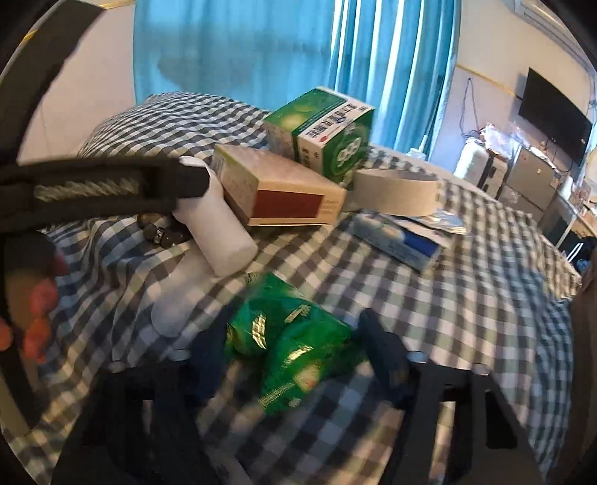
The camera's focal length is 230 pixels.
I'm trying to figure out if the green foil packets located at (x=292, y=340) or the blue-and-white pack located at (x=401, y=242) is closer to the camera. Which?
green foil packets

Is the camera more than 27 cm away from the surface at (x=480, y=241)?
No.

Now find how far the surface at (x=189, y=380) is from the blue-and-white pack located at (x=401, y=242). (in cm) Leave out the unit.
15.9

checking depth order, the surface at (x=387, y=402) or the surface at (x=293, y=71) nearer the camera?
surface at (x=387, y=402)

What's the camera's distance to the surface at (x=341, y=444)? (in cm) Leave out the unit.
7.5

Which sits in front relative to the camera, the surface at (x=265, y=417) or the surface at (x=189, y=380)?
surface at (x=189, y=380)

